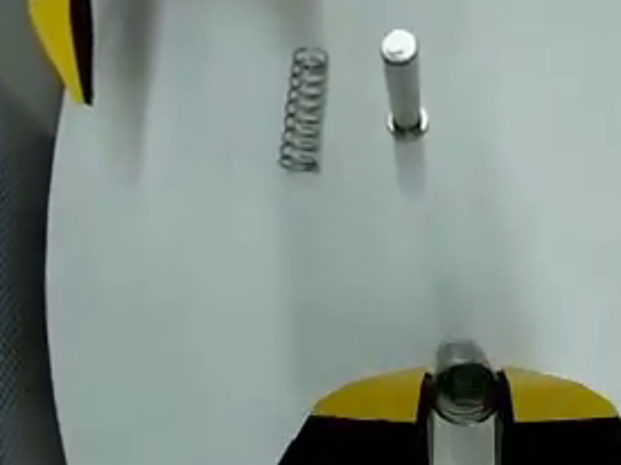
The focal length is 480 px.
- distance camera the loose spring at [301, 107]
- about 20.2 centimeters
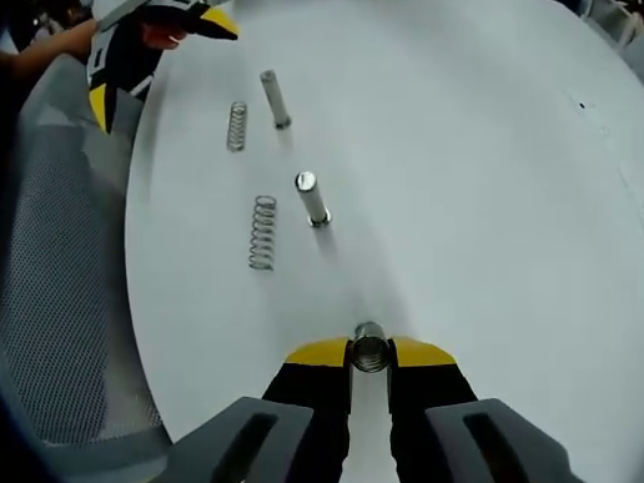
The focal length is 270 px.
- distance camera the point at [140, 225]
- about 21.6 centimeters
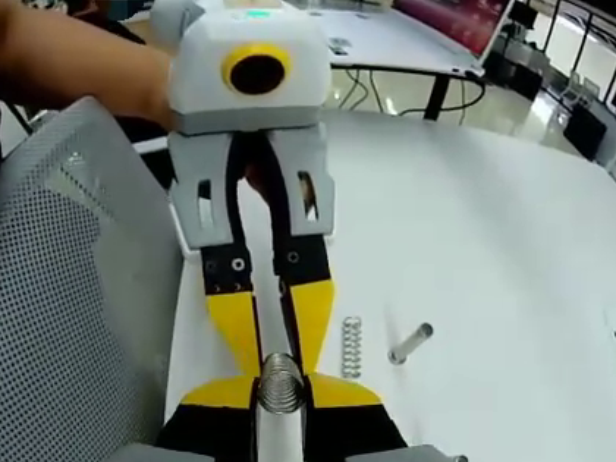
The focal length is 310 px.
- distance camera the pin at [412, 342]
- about 21.3 centimeters
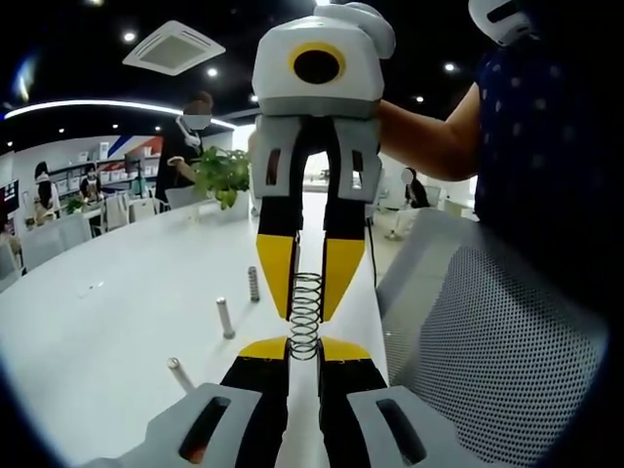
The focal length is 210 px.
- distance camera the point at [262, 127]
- about 11.9 centimeters
